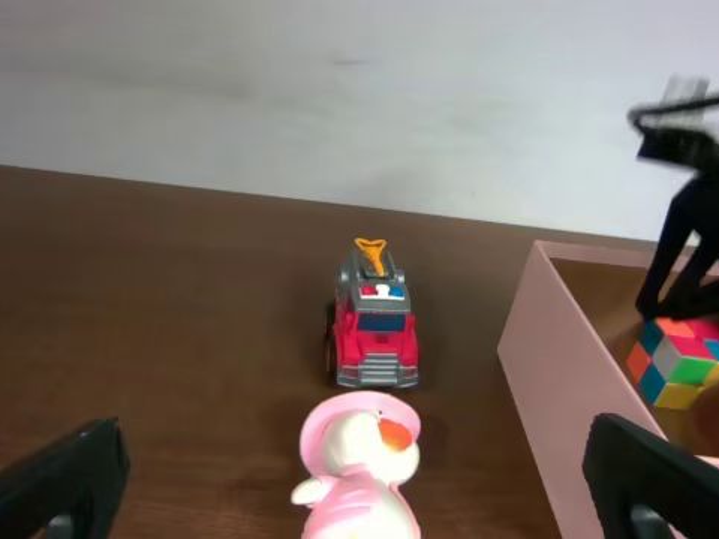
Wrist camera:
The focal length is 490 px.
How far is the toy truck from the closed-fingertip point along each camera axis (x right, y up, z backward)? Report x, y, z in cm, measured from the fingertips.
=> 0.8, -0.5, -22.3
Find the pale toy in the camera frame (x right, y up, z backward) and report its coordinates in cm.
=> 0.2, -8.0, -25.2
